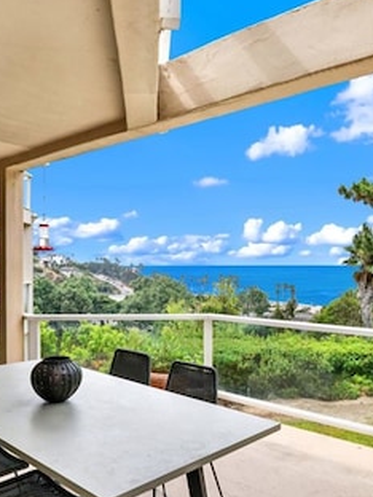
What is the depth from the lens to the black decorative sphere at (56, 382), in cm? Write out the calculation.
Edge pixels: (30, 378), (82, 378)
Real size parallel to the image plane ≈ 25.7 cm
Size in pixels = 82 - 30 = 52 px
Focal length ≈ 450 px
Depth = focal length × real size / size in pixels = 450 × 25.7 / 52 = 222.4 cm
